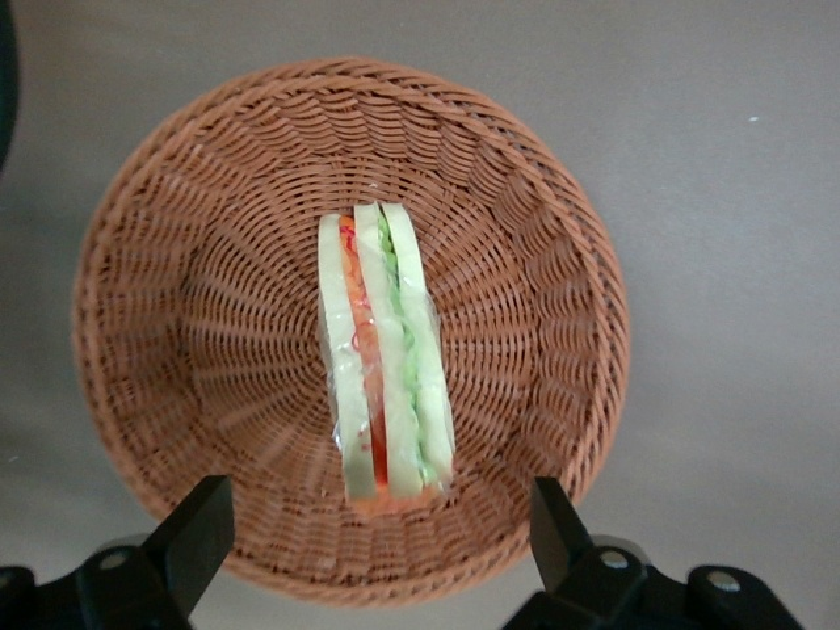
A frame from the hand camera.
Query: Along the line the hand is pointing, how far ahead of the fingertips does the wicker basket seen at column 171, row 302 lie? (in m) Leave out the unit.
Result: 0.153
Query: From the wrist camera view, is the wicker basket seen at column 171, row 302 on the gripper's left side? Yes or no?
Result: yes
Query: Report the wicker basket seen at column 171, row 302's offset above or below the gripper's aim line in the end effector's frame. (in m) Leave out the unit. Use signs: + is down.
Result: -0.039
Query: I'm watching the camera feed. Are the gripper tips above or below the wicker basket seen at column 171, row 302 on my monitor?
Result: below
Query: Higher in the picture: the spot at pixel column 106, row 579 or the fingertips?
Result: the fingertips
